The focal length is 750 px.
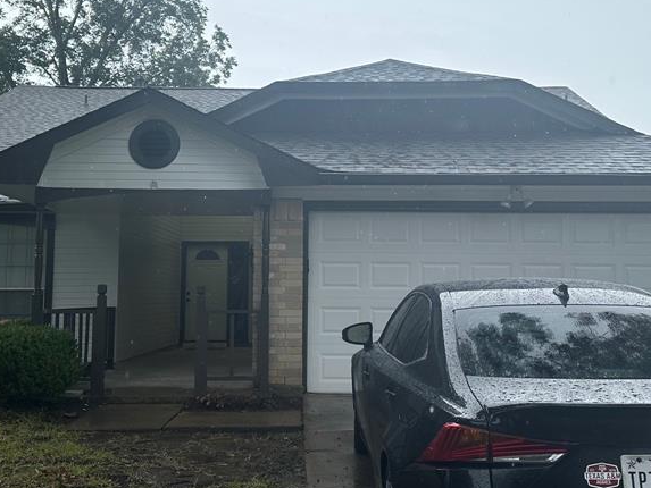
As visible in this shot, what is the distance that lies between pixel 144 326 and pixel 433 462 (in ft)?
36.4

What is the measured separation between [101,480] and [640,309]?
3.98 m

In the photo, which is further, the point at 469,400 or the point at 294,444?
the point at 294,444

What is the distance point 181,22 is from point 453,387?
31.2 meters

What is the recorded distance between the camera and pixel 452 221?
9294mm

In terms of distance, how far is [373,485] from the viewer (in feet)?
17.9

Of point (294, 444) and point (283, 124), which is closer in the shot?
point (294, 444)

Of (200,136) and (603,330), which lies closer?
(603,330)

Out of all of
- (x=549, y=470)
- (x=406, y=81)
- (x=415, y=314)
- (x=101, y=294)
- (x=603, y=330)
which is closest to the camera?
(x=549, y=470)

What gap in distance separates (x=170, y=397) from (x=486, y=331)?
233 inches

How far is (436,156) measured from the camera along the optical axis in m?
9.83

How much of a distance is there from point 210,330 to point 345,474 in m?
9.96

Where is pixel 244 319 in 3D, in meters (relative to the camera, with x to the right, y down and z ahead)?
(-1.65, 1.53, 15.38)

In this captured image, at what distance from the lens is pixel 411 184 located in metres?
8.86

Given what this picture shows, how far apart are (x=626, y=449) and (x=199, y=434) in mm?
5150

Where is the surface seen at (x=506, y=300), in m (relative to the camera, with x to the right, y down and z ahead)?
(0.90, 0.28, 3.78)

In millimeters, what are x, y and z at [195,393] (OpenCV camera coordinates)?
(-1473, 1688, 8572)

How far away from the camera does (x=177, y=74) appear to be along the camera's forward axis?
104 ft

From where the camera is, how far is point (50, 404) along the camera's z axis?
834 centimetres

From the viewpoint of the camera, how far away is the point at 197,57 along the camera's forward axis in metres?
32.5

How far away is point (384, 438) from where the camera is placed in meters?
3.92

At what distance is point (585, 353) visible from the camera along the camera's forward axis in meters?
3.30

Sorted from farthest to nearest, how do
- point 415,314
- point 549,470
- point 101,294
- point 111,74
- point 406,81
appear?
point 111,74
point 406,81
point 101,294
point 415,314
point 549,470
